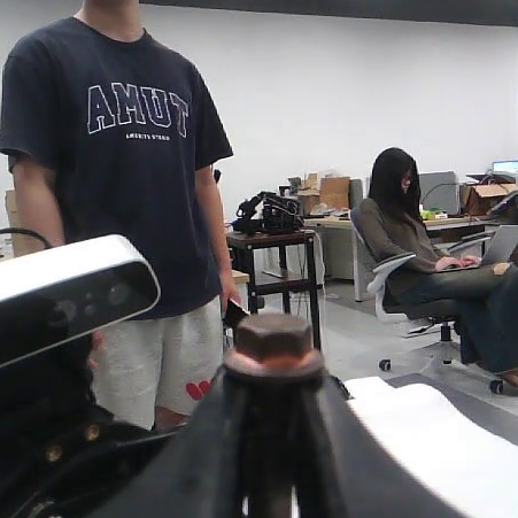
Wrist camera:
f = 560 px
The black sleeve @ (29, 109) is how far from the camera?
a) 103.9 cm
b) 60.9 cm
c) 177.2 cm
a
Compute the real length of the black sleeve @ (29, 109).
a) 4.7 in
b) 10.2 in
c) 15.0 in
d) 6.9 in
d
